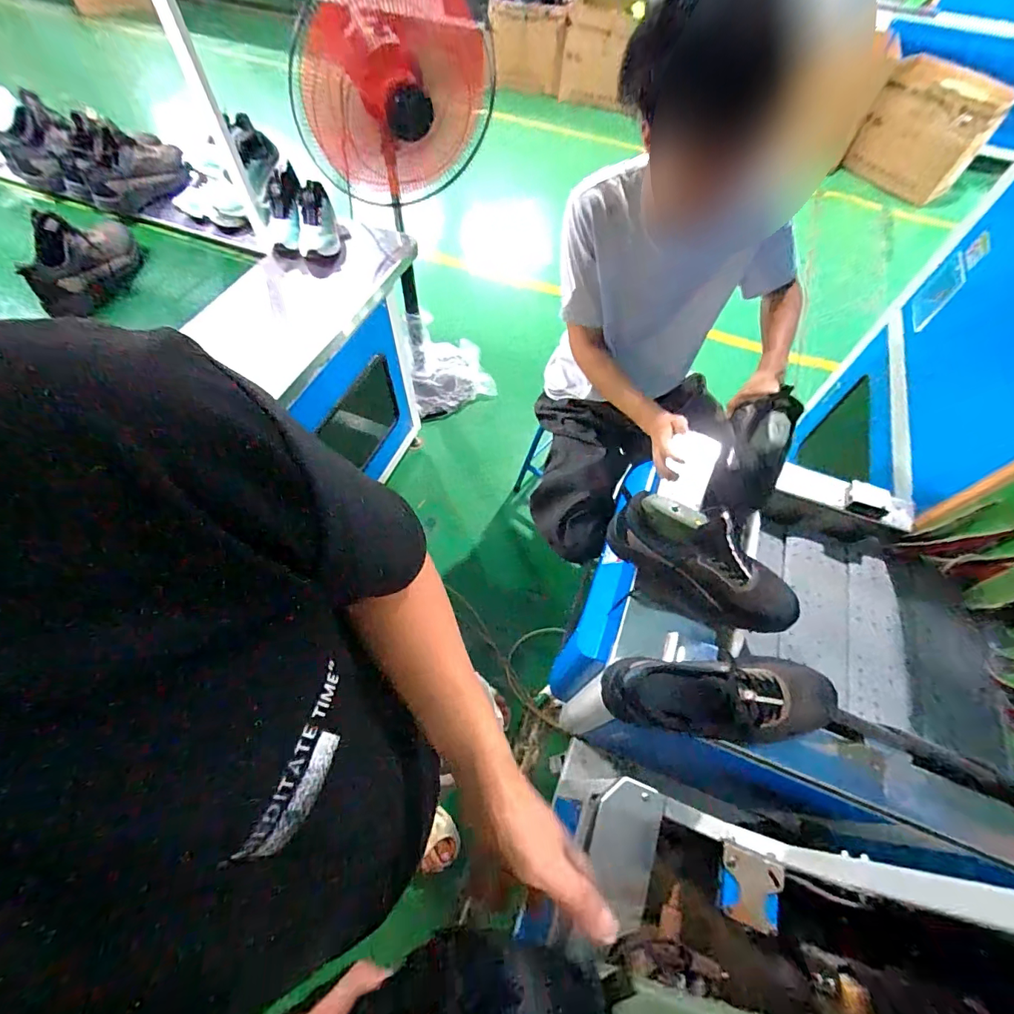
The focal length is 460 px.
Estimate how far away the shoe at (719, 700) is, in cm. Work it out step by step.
Edges: (602, 702), (838, 699)
Physical size across the view: about 34.1 cm
Apparent size = sqrt((838 - 602)^2 + (702 - 699)^2) = 236 px
Distance from the camera = focal length * physical size / apparent size = 460 * 34.1 / 236 = 66.5 cm
